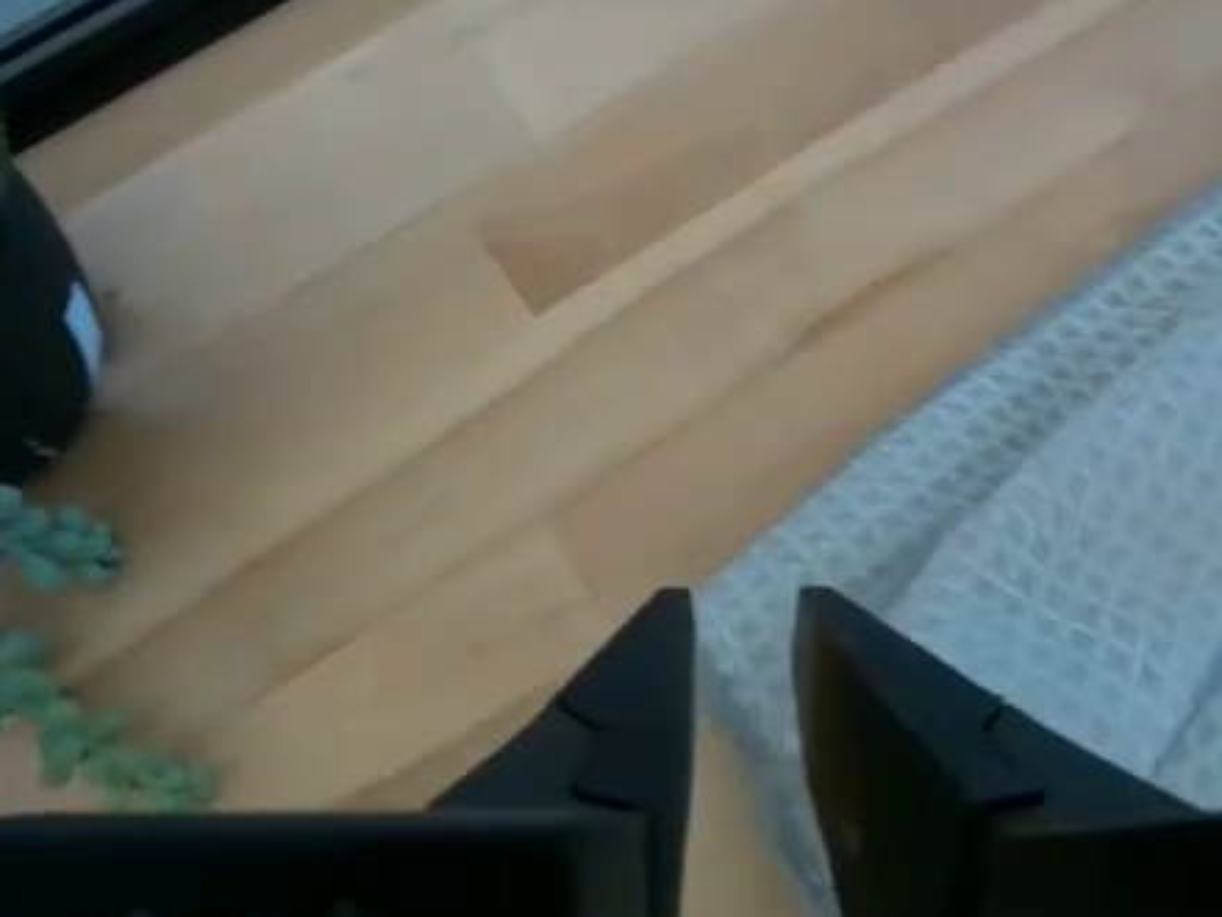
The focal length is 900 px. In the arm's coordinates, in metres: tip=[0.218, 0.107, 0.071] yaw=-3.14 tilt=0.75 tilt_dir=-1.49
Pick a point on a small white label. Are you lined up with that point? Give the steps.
Small white label: pixel (79, 312)
Where the gripper would land if lowered straight down: (732, 730)
Error right in the picture ≈ -0.155 m
Error up in the picture ≈ 0.098 m
Picture right, in the arm's axes = (cos(yaw), sin(yaw)) = (cos(-3.14), sin(-3.14)) = (-1.000, -0.002)
Picture up, in the arm's axes = (-sin(yaw), cos(yaw)) = (0.002, -1.000)
Move = error right × picture right + error up × picture up = -0.155 × (-1.000, -0.002) + 0.098 × (0.002, -1.000) = (0.155, -0.098) m
Goal = tip + move = (0.218, 0.107) + (0.155, -0.098) = (0.373, 0.009) m
Length of the move = √(0.155² + (-0.098)²) = 0.183 m
Lined up (within 0.02 m)? 0.183 ≥ 0.02, so no
